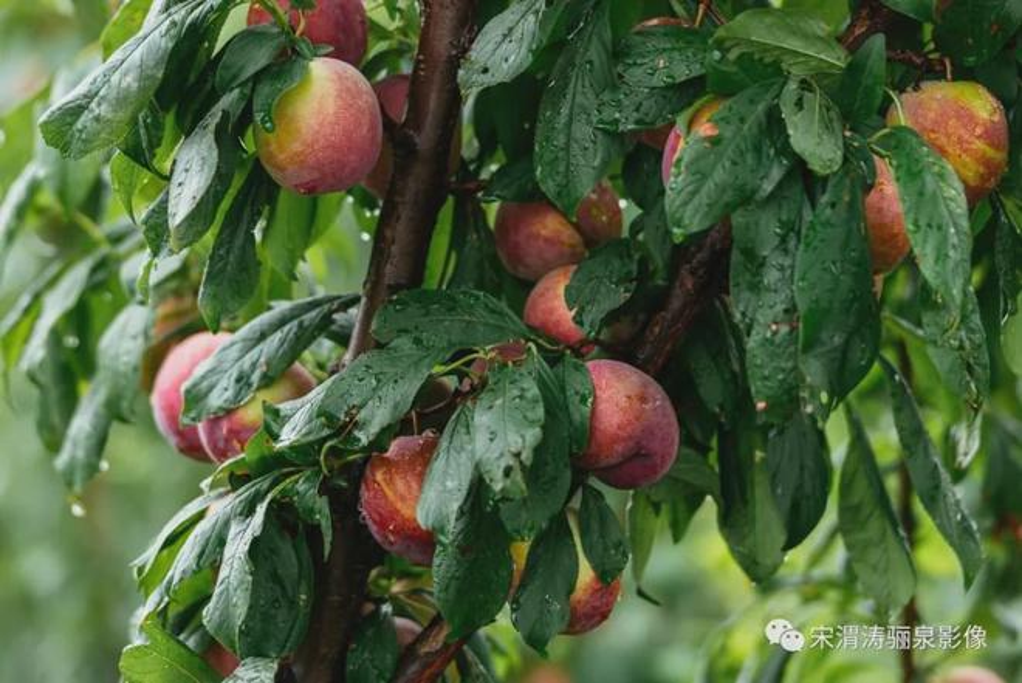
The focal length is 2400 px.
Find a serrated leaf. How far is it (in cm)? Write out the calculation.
Location: (934, 479)
Opposite edges: (881, 360), (974, 580)
Apparent size = sqrt((974 - 881)^2 + (580 - 360)^2) = 239 px
Real size: about 11.5 cm
Depth = focal length * real size / apparent size = 2400 * 11.5 / 239 = 115.5 cm
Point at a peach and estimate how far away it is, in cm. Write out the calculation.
Location: (322, 130)
Opposite edges: (290, 188), (356, 70)
Apparent size = sqrt((356 - 290)^2 + (188 - 70)^2) = 135 px
Real size: about 5.7 cm
Depth = focal length * real size / apparent size = 2400 * 5.7 / 135 = 101.3 cm
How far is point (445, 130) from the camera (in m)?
1.067
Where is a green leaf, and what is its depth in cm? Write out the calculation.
Location: (768, 293)
Opposite edges: (771, 420), (781, 181)
Apparent size = sqrt((781 - 771)^2 + (420 - 181)^2) = 239 px
Real size: about 9.3 cm
Depth = focal length * real size / apparent size = 2400 * 9.3 / 239 = 93.4 cm
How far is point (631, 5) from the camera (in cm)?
108.0
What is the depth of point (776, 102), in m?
0.944
